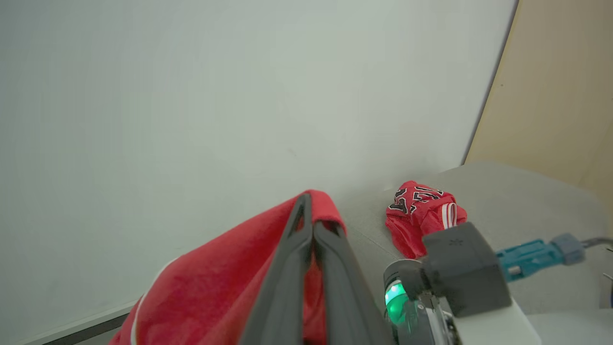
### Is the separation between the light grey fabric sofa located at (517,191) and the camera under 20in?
No.

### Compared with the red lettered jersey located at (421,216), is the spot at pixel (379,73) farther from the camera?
Yes.

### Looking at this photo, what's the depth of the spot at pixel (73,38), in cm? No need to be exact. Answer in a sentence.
The distance from the camera to the spot at pixel (73,38) is 38cm.

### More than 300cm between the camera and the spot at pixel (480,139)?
No.

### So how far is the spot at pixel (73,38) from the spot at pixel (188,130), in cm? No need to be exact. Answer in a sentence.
The real-world distance between the spot at pixel (73,38) and the spot at pixel (188,130) is approximately 25cm.

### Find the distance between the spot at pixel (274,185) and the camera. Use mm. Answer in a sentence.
From the lens, the spot at pixel (274,185) is about 756mm away.

